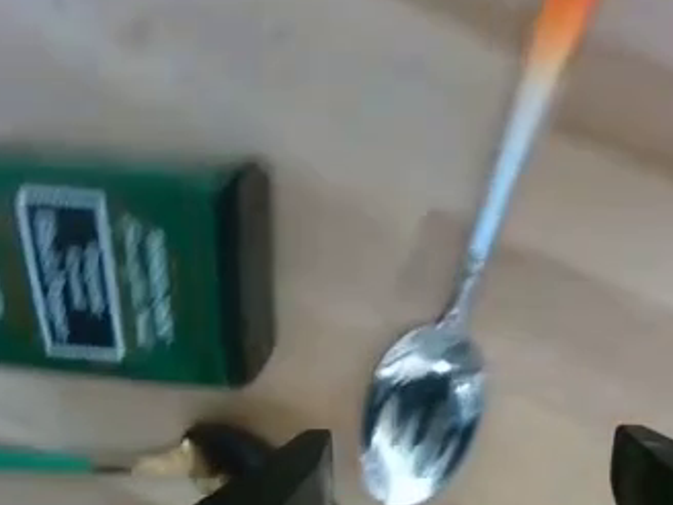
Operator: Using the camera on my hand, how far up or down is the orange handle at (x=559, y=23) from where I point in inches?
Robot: Should be 2.9 inches up.
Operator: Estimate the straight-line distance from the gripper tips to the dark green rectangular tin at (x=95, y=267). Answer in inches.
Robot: The dark green rectangular tin at (x=95, y=267) is 4.6 inches away.
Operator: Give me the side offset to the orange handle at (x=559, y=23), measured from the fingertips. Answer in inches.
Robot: Probably 0.9 inches to the right.
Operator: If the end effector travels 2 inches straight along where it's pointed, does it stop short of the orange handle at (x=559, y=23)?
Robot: Yes.
